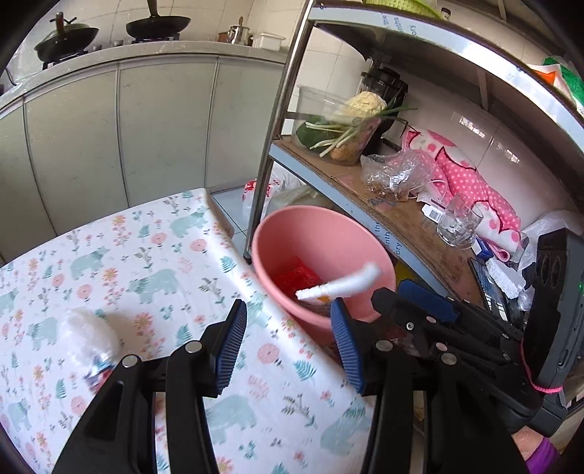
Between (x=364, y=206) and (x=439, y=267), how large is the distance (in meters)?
0.19

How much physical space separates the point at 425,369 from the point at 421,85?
2.660 feet

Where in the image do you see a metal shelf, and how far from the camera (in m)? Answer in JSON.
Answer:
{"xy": [394, 215], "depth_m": 0.399}

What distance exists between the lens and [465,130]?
457mm

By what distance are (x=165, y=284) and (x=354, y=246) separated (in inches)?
12.71

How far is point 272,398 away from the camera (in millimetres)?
179

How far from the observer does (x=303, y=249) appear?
442mm

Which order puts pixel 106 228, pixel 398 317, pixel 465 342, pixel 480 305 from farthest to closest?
pixel 480 305, pixel 106 228, pixel 398 317, pixel 465 342

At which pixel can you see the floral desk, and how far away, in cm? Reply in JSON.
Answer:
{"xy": [128, 255], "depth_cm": 24.2}

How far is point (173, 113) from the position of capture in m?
0.68

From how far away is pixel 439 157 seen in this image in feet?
1.63

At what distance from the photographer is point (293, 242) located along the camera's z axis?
0.42 metres

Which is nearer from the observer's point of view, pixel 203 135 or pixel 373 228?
pixel 373 228

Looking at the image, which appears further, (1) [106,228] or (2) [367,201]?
(2) [367,201]

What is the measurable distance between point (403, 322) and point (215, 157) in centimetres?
106.9

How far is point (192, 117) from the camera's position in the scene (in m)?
0.75

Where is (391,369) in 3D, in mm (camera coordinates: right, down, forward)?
(35, 42, 63)

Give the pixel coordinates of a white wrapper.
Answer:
(339, 284)

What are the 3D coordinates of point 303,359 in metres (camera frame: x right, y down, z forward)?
(0.013, 0.114, 0.211)

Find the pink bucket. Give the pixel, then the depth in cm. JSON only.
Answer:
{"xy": [277, 226], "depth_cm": 36.6}

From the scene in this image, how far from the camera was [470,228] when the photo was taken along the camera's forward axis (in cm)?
32.9
